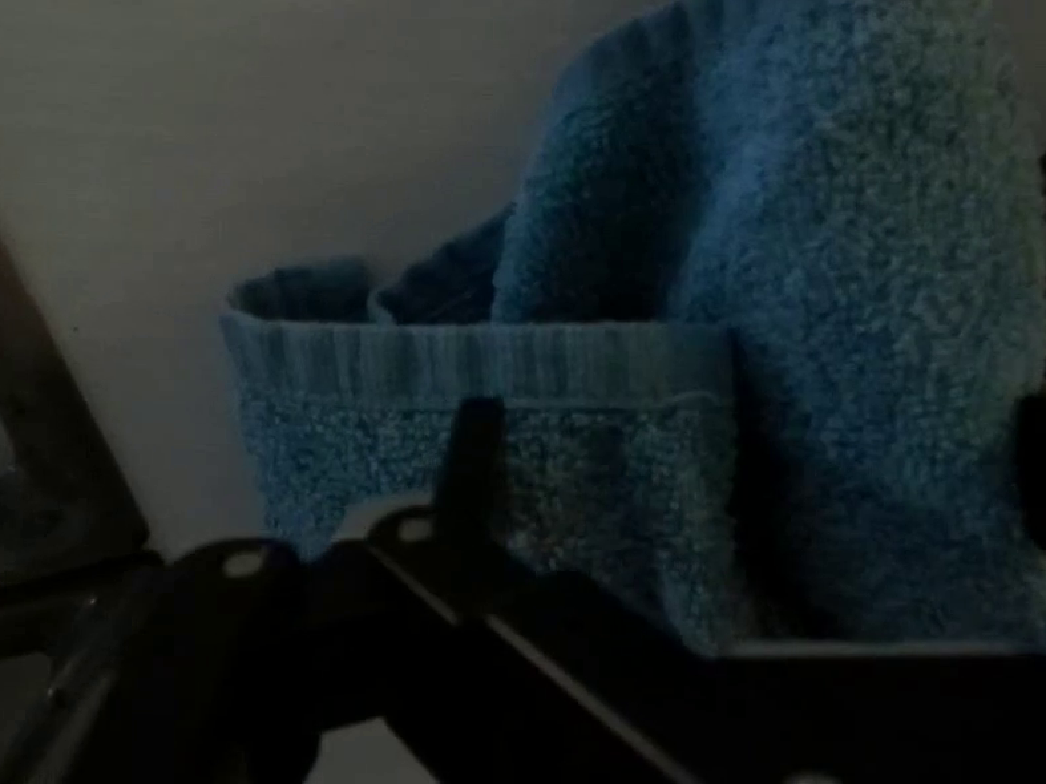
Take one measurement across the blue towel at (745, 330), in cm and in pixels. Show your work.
Actual size: about 13.7 cm
Opposite edges: (237, 390), (1045, 296)
Size in pixels = sqrt((1045 - 237)^2 + (390 - 296)^2) = 813 px
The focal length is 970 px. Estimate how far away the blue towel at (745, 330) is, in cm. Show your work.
Distance from the camera = focal length * actual size / size in pixels = 970 * 13.7 / 813 = 16.3 cm
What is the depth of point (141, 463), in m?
0.220
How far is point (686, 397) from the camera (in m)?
0.154
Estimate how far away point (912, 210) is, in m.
0.141
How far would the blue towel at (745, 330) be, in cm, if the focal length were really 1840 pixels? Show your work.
Distance from the camera = focal length * actual size / size in pixels = 1840 * 13.7 / 813 = 31.0 cm
